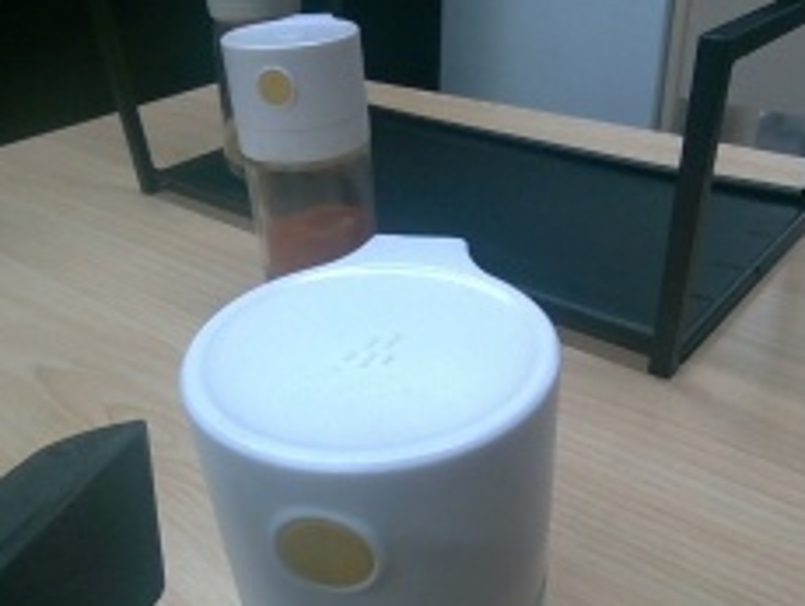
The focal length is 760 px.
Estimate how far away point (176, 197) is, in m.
0.562
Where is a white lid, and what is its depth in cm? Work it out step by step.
Location: (295, 64)
Edge pixels: (231, 102), (362, 78)
Size in the image = sqrt((362 - 231)^2 + (102 - 78)^2) = 133 px
Real size ≈ 6.0 cm
Depth = focal length * real size / size in the image = 760 * 6.0 / 133 = 34.3 cm
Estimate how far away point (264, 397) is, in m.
0.116
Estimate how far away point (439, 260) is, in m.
0.150
